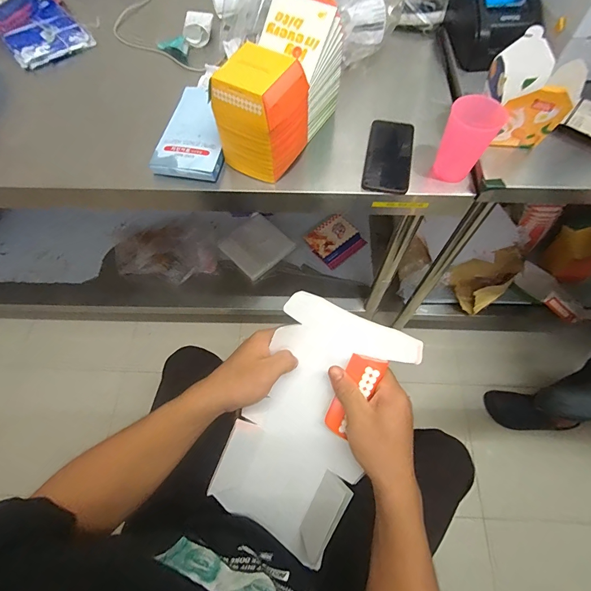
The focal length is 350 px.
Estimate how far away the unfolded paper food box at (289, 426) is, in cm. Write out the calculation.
Edges: (361, 317), (259, 525)
Actual span ≈ 27.7 cm
Span in pixels = √((361 − 259)² + (525 − 317)²) = 232 px
Distance = focal length × actual span / span in pixels = 350 × 27.7 / 232 = 41.8 cm
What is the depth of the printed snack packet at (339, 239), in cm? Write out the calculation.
Edges: (315, 255), (354, 226)
Actual span ≈ 17.4 cm
Span in pixels = √((354 − 315)² + (255 − 226)²) = 49 px
Distance = focal length × actual span / span in pixels = 350 × 17.4 / 49 = 124.3 cm
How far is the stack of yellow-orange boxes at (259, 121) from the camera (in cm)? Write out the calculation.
Edges: (259, 45), (259, 180)
Actual span ≈ 21.8 cm
Span in pixels = 180 − 45 = 135 px
Distance = focal length × actual span / span in pixels = 350 × 21.8 / 135 = 56.5 cm
